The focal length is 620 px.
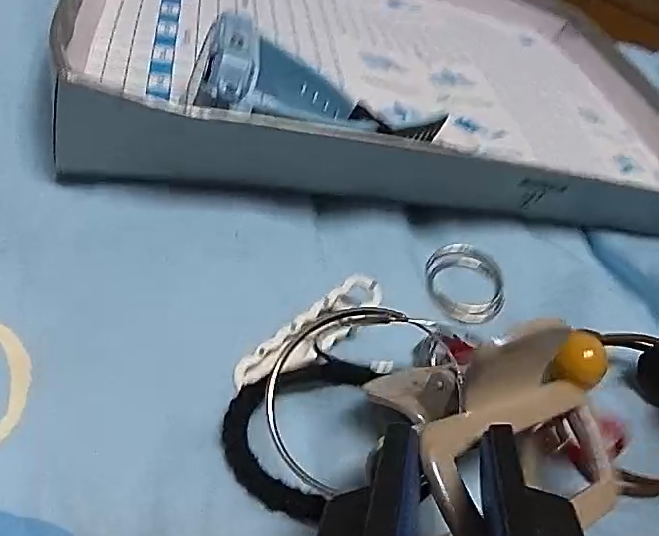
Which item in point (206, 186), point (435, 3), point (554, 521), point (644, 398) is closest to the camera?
point (554, 521)

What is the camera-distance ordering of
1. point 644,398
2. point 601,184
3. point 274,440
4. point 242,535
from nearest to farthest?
point 242,535, point 274,440, point 644,398, point 601,184

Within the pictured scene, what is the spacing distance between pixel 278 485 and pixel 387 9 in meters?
0.31

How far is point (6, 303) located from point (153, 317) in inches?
1.68

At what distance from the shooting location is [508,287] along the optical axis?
0.23m

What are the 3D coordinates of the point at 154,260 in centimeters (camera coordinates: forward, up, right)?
(18.4, 0.3, -5.4)

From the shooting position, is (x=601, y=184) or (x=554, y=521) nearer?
(x=554, y=521)

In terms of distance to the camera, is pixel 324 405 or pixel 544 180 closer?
pixel 324 405

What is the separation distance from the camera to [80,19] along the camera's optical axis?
222mm

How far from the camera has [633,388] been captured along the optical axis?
180 millimetres

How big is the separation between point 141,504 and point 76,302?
6.2cm

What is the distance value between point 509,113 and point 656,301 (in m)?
0.13

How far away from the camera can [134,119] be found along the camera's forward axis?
0.18 meters

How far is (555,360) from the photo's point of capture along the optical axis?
5.32 inches

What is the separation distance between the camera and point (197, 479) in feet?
0.44

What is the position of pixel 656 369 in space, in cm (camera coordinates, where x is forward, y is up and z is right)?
(17.1, -3.2, 10.2)

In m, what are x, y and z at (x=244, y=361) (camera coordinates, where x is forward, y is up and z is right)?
(0.166, -0.025, -0.024)

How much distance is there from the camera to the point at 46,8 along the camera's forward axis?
23.5 cm

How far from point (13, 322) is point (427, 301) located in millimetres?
136

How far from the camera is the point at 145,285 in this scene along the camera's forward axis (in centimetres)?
17.5

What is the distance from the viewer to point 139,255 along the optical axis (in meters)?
0.18

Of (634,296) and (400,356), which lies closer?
(400,356)

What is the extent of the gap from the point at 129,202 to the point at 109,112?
33 mm
